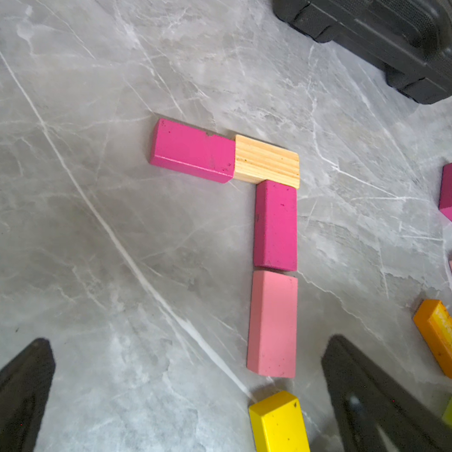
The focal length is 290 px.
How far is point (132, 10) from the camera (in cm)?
23.0
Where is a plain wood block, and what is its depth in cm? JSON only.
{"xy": [267, 161], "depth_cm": 22.5}
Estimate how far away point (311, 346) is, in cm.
21.6
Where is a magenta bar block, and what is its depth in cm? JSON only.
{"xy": [192, 151], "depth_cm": 20.2}
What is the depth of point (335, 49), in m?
0.316
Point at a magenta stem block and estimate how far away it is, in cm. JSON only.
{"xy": [276, 226], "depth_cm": 21.3}
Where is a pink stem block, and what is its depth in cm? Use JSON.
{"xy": [271, 322], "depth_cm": 19.2}
